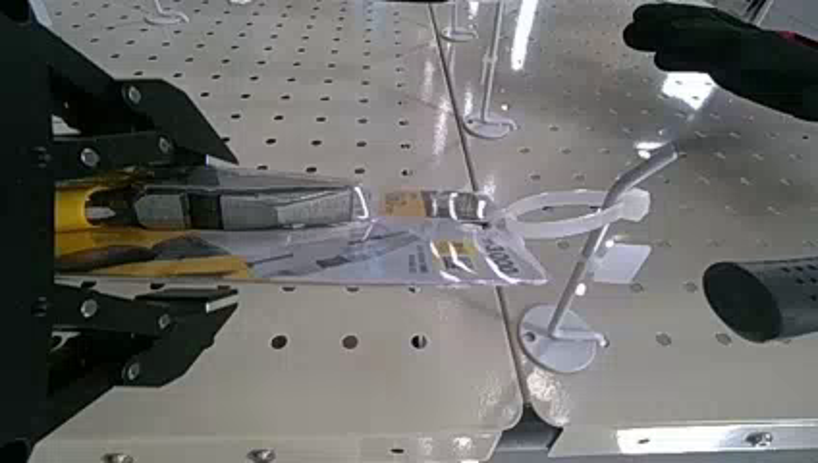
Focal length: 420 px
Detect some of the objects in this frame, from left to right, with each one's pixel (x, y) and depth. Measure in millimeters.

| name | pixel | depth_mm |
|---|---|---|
| white metal hook | [556, 338] | 181 |
| black cylinder | [764, 301] | 110 |

